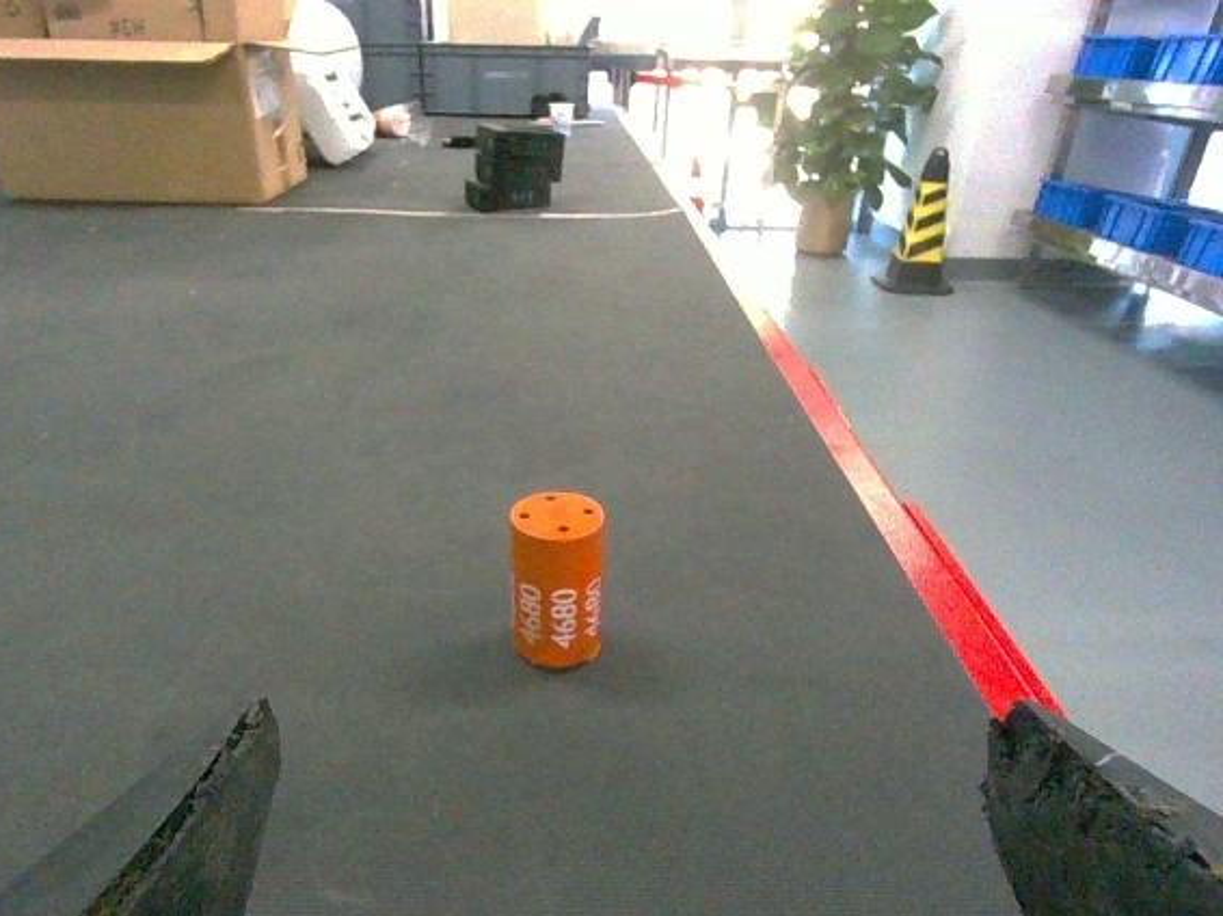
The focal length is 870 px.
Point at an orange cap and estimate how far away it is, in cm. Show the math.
Location: (558, 523)
Endpoints: (557, 491), (557, 668)
Size in pixels = 668 - 491 = 177 px
True size ≈ 8.8 cm
Distance from the camera = focal length · true size / size in pixels = 870 · 8.8 / 177 = 43.3 cm
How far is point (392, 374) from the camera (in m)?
0.80
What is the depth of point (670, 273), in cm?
111.9
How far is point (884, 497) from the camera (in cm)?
60.5
